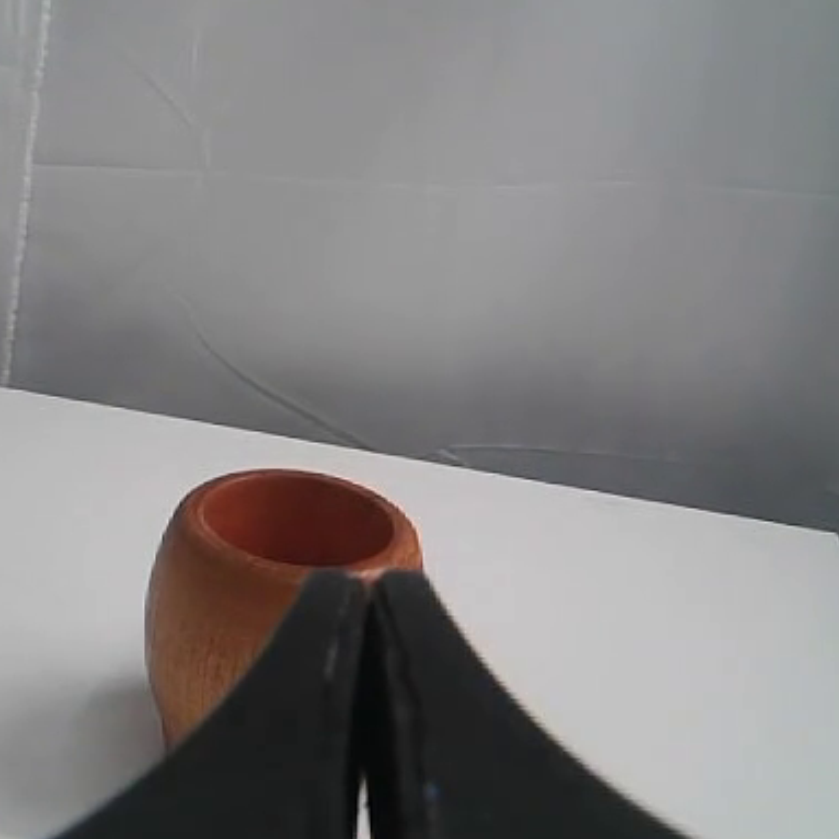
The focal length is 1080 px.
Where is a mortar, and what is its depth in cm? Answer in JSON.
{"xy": [244, 581], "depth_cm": 36.4}
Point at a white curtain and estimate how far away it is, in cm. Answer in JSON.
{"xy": [531, 204], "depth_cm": 75.9}
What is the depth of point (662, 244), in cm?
75.6
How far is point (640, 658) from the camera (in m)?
0.548
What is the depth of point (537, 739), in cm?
8.1
